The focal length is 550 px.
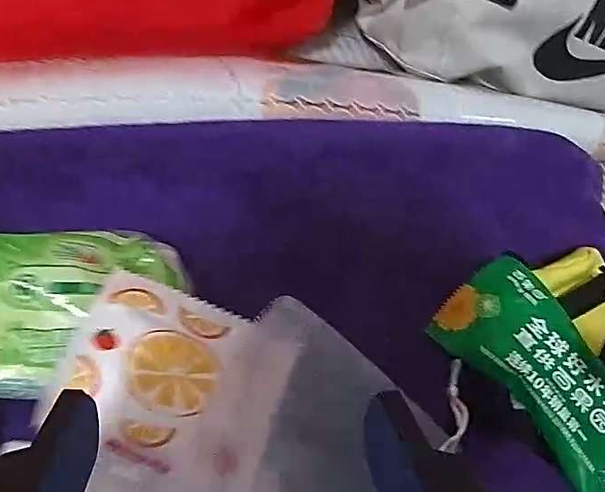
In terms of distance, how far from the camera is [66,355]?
14.5 cm

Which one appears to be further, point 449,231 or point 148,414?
point 449,231

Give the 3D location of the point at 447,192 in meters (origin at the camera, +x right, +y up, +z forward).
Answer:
(0.073, 0.027, 0.270)

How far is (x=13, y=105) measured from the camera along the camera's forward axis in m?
0.187

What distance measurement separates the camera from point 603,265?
0.816 feet

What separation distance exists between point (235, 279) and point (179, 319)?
0.054m

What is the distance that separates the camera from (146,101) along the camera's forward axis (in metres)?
0.209

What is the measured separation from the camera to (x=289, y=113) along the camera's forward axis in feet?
0.759

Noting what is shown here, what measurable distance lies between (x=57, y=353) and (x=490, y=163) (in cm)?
22.6

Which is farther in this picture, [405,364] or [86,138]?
[405,364]

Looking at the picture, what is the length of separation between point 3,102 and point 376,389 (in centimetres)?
17.4

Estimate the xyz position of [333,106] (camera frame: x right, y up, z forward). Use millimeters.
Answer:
(15, 63, 245)

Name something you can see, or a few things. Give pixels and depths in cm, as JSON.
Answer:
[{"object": "purple towel", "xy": [204, 193], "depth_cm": 21.9}]

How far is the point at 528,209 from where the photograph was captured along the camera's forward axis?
28.0cm

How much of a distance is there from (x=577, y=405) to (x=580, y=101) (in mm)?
230

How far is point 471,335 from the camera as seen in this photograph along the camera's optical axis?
22.1 centimetres

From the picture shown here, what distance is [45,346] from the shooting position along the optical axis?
15.3 cm

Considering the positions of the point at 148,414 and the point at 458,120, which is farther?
the point at 458,120
